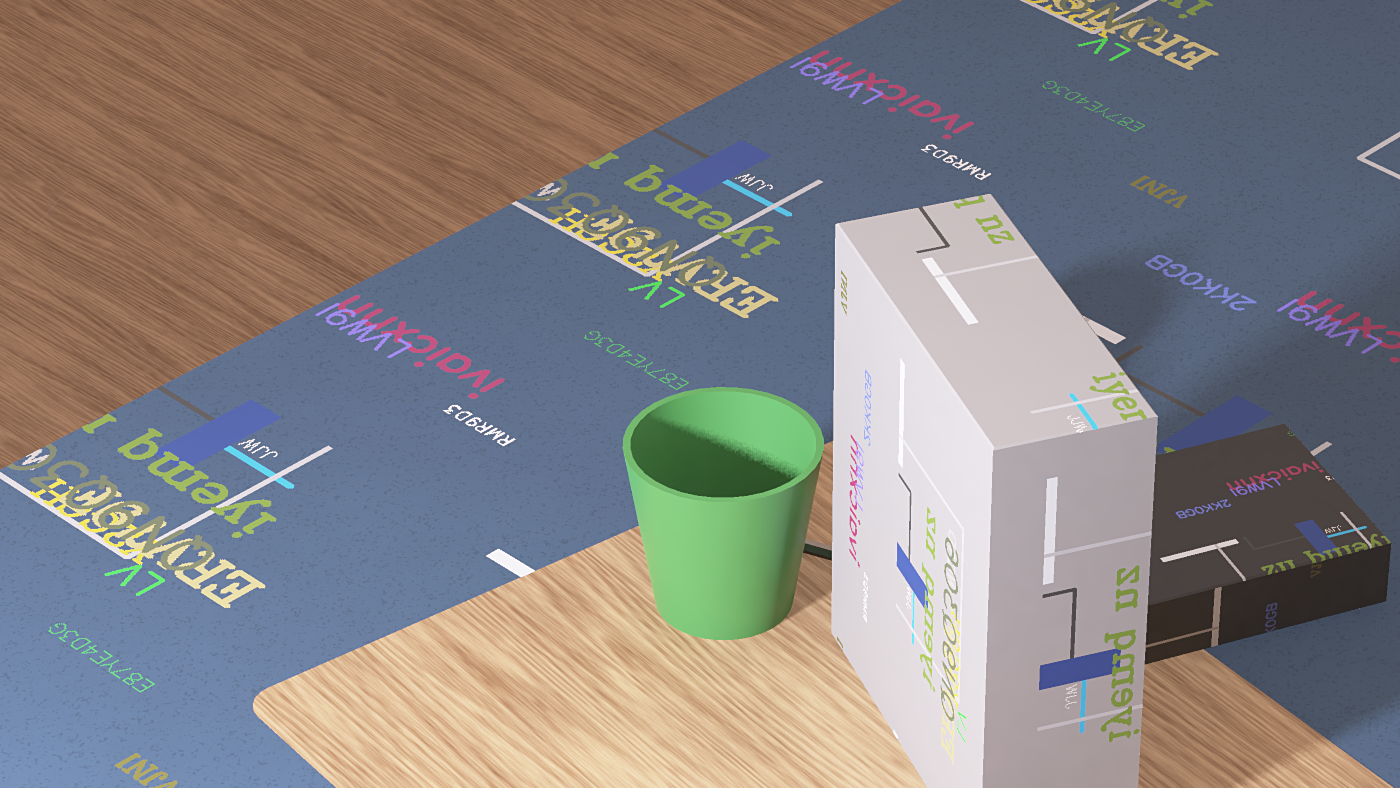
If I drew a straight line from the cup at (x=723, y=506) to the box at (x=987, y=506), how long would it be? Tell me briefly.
Estimated: 0.6 ft.
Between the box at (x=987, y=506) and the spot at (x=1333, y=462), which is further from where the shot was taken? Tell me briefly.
The spot at (x=1333, y=462), it's more distant.
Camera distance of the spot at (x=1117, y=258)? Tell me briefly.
Close to 7.5 ft.
